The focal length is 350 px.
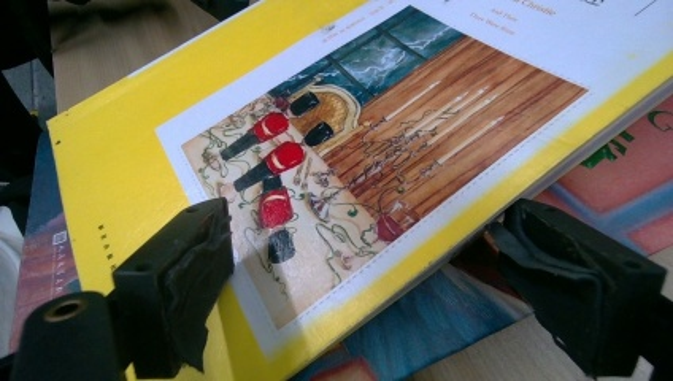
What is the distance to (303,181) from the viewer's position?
110 millimetres

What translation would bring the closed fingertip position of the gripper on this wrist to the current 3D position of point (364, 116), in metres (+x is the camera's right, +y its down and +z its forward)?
(0.001, -0.032, 0.005)

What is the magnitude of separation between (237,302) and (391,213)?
49 millimetres

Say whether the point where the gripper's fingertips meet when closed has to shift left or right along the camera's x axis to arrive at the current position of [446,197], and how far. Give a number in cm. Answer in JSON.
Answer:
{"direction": "right", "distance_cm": 2.3}

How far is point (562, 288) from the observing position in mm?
65

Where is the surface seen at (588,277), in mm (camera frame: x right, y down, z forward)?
(45, 15, 60)

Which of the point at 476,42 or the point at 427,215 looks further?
the point at 476,42

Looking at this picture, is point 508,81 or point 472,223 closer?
point 472,223

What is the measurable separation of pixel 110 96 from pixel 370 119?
111 mm

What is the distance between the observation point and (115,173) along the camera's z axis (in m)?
0.125

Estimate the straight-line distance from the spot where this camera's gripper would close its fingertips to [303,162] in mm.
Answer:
25

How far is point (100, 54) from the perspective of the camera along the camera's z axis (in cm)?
27.8

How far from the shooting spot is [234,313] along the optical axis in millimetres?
93

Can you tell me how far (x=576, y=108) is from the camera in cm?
10.2

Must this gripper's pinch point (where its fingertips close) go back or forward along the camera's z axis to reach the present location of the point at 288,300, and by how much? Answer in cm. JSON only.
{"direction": "back", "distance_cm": 2.0}

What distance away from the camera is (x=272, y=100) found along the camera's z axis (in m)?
0.130

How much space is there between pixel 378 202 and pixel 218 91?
0.082 meters

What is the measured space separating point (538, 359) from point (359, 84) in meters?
0.125

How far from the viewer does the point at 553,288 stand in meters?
0.067

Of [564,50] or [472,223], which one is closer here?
[472,223]

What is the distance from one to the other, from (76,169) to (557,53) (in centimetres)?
17.7

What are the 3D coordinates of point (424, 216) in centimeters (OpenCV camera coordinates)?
(2.5, 0.7, 9.6)

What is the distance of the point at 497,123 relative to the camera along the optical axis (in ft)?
0.348

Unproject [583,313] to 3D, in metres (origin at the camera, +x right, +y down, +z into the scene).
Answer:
(0.045, 0.022, 0.062)

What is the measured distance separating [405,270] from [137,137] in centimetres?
11.2
